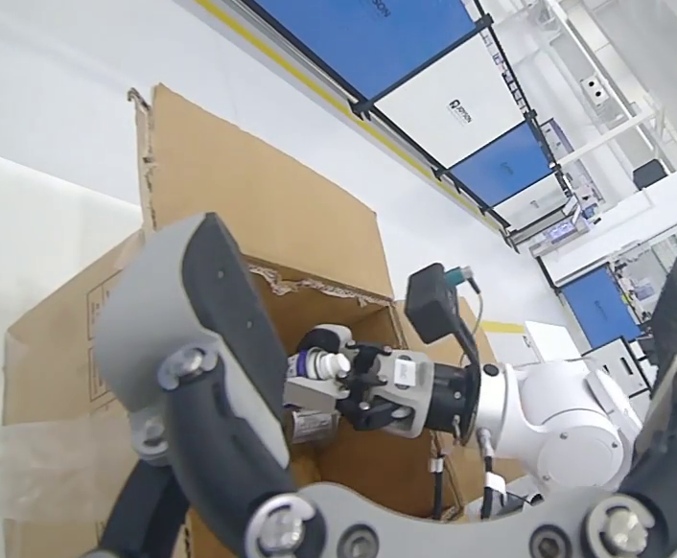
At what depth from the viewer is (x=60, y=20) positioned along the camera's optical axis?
1.47 m

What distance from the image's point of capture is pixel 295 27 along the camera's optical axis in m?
2.72

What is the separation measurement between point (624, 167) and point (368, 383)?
8.78 meters

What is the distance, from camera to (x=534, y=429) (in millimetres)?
369

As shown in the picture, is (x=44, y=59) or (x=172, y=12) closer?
(x=44, y=59)

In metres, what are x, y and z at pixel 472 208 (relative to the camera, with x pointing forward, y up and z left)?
(5.316, 0.841, -1.589)

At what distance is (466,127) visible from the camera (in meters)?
3.95

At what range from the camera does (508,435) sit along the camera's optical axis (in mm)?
375

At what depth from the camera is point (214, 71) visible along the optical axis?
2065mm

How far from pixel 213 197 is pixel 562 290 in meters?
7.83

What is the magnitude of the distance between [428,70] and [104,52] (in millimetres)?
2324

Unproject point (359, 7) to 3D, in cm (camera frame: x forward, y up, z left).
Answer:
(265.3, 164.7, -9.5)

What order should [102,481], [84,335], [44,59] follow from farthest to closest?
[44,59], [84,335], [102,481]

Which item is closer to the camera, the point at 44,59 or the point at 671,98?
the point at 44,59

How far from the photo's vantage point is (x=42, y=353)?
0.35 m

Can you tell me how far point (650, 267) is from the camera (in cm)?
746.0

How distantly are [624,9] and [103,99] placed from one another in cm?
988.4

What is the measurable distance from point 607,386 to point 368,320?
0.27 meters

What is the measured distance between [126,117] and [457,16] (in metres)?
2.33

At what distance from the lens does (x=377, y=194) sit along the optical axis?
3009 millimetres

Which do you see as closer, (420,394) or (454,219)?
(420,394)

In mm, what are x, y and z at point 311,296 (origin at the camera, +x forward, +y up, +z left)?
(468, -17, 25)

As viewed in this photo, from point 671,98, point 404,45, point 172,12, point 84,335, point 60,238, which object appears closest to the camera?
point 84,335
